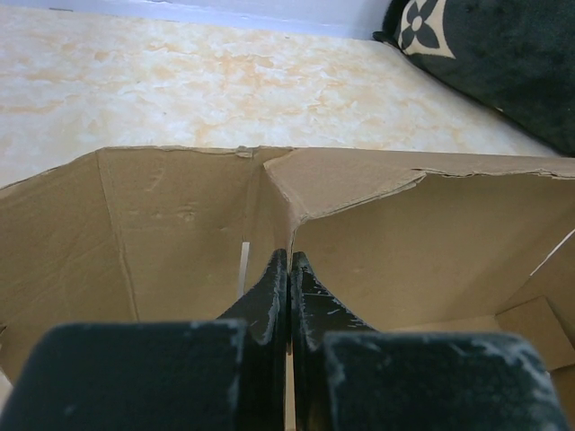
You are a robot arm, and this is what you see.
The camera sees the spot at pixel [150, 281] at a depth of 20 centimeters.
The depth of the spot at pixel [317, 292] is 10 centimeters.
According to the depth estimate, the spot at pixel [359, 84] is 51 centimeters from the camera.
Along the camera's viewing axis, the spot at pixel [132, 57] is 43 centimeters out.
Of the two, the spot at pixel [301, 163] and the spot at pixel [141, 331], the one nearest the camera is the spot at pixel [141, 331].
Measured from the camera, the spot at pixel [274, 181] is 15 centimeters away.
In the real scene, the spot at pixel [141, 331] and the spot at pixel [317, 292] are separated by 7 centimeters, point to point.
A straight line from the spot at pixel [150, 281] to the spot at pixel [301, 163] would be 11 centimeters long.
